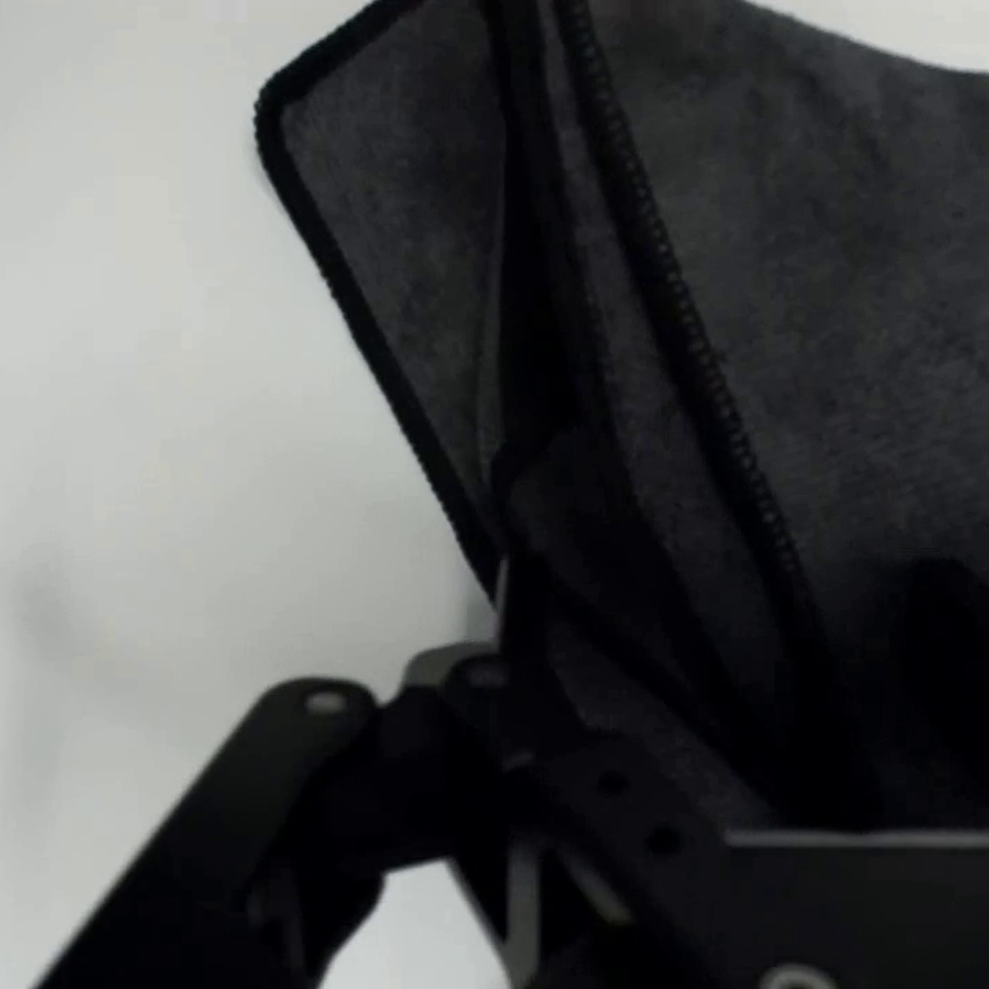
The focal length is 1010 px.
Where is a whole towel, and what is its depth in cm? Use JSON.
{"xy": [798, 327], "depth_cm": 16.3}
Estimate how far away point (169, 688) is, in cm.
23.7
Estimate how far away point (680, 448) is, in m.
0.160
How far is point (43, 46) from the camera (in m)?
0.247
